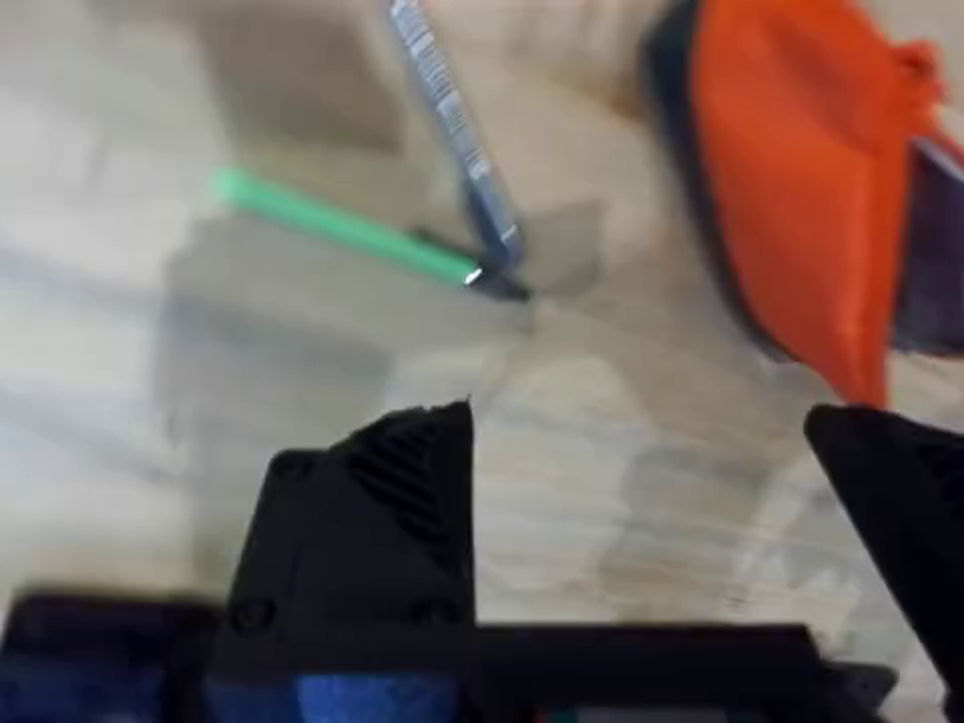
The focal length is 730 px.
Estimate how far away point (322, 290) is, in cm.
30.9
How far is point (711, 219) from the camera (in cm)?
37.3
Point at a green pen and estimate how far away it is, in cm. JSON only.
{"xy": [244, 191], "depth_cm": 28.0}
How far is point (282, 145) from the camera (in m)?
0.280
